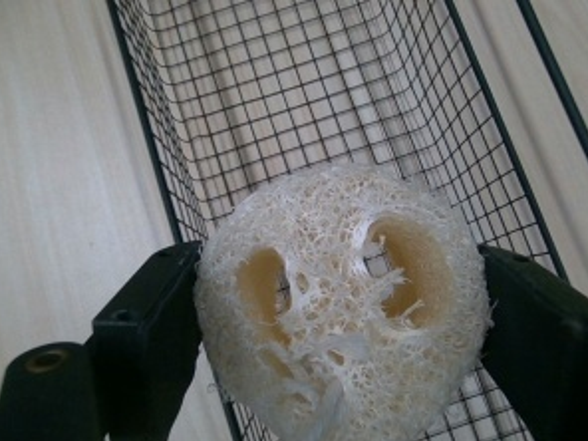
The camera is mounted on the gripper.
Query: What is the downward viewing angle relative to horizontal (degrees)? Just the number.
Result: 80
